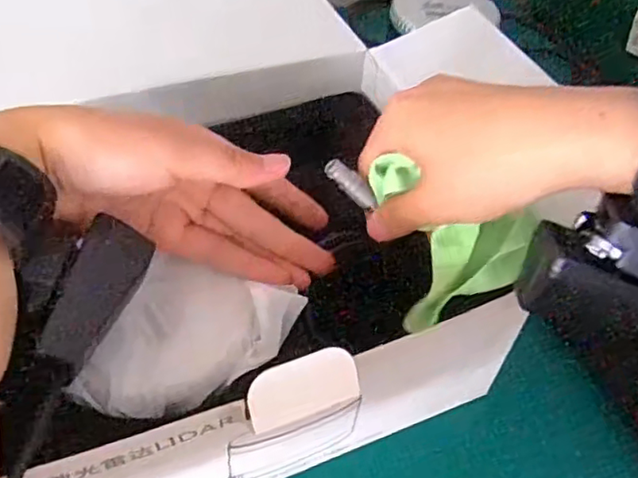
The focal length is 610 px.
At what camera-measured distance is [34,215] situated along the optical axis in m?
0.247

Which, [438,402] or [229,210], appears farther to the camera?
[438,402]

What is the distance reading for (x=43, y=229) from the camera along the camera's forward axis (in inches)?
9.86

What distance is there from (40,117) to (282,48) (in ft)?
0.689

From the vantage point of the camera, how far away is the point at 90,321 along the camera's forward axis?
0.261 meters

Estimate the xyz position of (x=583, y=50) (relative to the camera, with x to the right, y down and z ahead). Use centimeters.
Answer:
(27.7, -19.8, 62.9)

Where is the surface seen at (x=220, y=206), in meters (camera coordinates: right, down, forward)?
(-0.050, -0.017, 0.311)

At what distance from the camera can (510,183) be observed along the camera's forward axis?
23.3cm

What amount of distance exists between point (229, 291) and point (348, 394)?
0.278 ft

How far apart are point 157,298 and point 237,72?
184mm

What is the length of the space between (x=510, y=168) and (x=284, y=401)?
12.5 cm

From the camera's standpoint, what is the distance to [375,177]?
286 mm

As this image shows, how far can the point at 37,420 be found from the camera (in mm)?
233

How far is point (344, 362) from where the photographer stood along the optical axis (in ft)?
0.799

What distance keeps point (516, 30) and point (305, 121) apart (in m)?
0.350

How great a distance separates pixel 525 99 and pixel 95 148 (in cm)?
17.3

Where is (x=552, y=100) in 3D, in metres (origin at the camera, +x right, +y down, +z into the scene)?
(0.086, -0.051, 0.221)

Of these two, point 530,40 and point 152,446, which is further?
point 530,40

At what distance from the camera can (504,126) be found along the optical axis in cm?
23.0

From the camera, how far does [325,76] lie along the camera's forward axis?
1.387 feet

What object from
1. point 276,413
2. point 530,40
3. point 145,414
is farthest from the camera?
point 530,40

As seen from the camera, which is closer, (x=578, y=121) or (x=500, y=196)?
(x=578, y=121)

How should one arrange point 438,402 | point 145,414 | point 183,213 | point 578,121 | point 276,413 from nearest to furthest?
1. point 578,121
2. point 276,413
3. point 145,414
4. point 183,213
5. point 438,402
